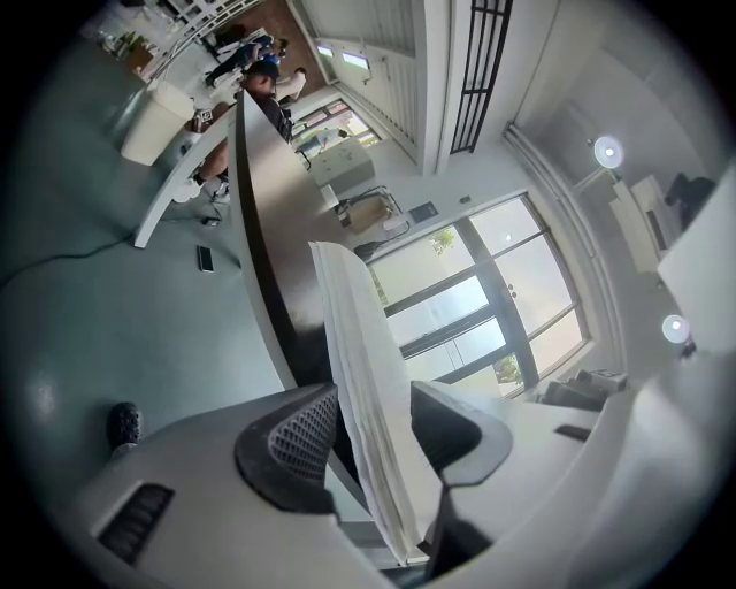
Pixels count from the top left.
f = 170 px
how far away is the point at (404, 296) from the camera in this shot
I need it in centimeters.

311.5 cm

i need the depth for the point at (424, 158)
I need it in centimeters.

247.7 cm

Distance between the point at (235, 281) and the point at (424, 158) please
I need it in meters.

3.320 m

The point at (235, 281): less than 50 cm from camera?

No

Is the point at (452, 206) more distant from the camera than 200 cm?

Yes

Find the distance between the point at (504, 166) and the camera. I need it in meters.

2.601 m

